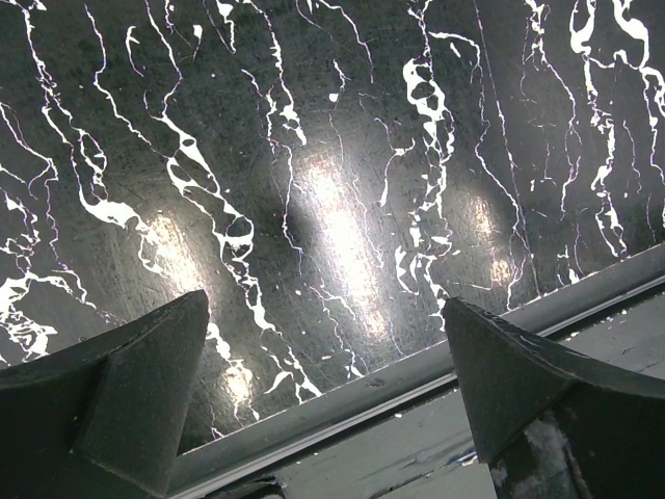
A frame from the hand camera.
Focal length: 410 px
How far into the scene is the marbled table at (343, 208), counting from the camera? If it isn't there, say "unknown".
28.0 cm
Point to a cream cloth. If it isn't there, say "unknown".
unknown
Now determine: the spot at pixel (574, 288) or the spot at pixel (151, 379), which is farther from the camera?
the spot at pixel (574, 288)
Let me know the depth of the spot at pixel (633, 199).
32.6 cm
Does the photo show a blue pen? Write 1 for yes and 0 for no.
0
